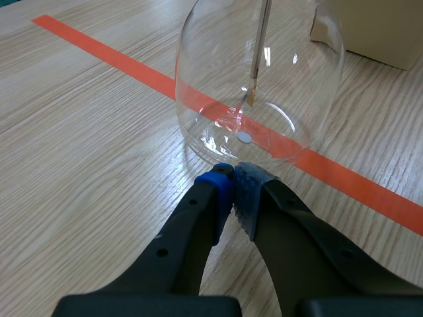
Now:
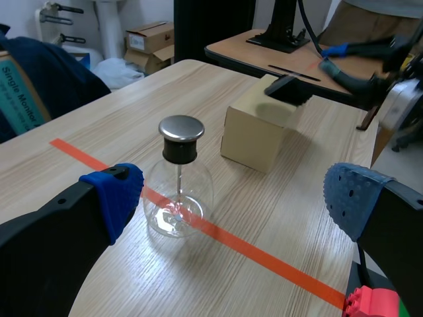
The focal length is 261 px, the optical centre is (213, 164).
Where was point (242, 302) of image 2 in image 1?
out of view
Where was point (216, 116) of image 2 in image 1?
out of view
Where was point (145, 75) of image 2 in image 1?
out of view
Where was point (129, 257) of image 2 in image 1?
[146, 208]
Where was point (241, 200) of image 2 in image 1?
[366, 111]
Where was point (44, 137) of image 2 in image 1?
[26, 13]
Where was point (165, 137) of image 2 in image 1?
out of view
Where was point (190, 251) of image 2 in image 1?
hidden
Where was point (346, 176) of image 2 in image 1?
on the gripper
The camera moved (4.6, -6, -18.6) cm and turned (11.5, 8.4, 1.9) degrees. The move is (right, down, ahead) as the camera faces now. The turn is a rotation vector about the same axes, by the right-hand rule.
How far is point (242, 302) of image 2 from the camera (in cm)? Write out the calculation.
Same point in image 1: out of view, so can't triangulate
Depth by eye ~ 29.8 cm
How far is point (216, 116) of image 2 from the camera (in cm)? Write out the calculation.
Same point in image 1: out of view, so can't triangulate
Depth by eye ~ 59.1 cm
